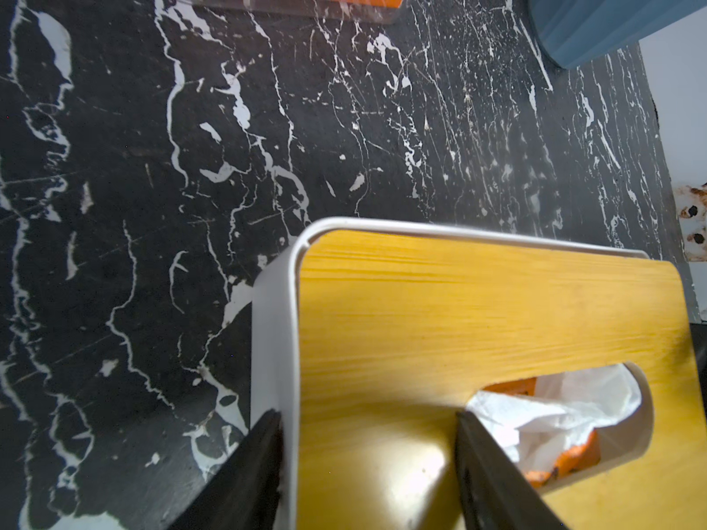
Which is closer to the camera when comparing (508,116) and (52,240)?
(52,240)

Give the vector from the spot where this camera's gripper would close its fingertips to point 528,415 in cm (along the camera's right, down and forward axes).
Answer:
(5.6, 0.1, 0.6)

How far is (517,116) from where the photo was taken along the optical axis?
0.279 metres

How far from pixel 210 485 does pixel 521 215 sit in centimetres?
29.0

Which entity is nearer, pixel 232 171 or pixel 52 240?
pixel 52 240

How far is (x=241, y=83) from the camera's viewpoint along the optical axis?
0.530ft

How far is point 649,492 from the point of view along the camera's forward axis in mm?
116

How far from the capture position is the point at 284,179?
16.8cm

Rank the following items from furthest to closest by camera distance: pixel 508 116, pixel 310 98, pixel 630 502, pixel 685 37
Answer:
1. pixel 685 37
2. pixel 508 116
3. pixel 310 98
4. pixel 630 502

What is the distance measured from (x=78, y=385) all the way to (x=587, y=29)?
0.454 metres

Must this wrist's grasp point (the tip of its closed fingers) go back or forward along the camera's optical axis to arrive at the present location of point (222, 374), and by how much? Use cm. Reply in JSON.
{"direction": "forward", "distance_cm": 5.0}

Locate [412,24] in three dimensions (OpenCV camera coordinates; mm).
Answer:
(46, -175, 224)

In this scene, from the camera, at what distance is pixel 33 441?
117 millimetres

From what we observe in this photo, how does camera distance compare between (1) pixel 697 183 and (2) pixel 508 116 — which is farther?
(1) pixel 697 183

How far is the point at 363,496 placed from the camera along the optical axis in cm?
7.4

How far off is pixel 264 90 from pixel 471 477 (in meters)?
0.188

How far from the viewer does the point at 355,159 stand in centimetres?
19.0

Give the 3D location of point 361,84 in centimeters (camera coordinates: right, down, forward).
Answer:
(0.6, -11.4, 19.7)

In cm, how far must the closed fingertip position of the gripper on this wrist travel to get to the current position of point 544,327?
7.2

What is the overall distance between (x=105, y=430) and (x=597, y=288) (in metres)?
0.213

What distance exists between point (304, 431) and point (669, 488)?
0.166 m

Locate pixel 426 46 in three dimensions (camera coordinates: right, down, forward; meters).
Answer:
(0.059, -0.163, 0.229)

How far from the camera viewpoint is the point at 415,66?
0.727 feet

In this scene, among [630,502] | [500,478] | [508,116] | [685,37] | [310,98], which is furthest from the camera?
[685,37]

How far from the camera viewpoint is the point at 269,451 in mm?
79

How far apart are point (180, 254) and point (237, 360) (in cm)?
5.4

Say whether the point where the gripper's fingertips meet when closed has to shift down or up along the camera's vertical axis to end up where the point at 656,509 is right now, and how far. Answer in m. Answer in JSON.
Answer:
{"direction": "down", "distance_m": 0.046}
